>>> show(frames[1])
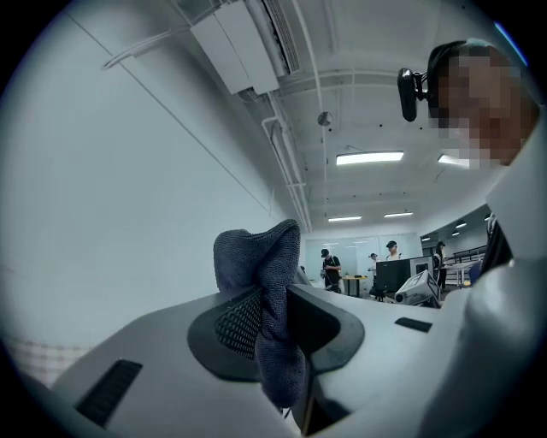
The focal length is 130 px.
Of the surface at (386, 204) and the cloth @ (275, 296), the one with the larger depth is the surface at (386, 204).
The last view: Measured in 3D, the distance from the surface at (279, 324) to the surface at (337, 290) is 11 ft.
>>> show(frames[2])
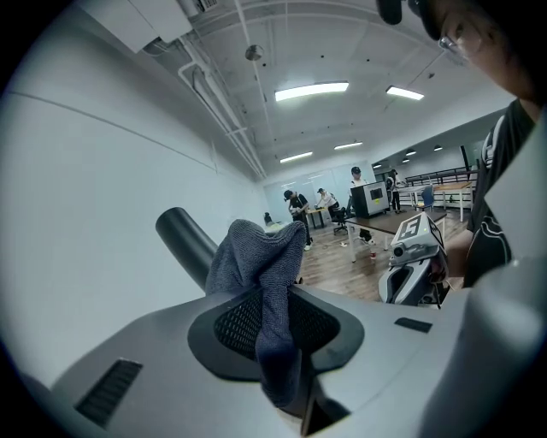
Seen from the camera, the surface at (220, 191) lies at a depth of 7 ft.
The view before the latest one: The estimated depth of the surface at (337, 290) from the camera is 9 ft.
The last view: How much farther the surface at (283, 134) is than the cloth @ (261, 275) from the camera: 13 ft.
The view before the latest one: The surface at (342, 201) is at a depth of 15 ft.
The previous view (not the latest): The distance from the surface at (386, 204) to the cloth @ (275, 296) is 21 ft.
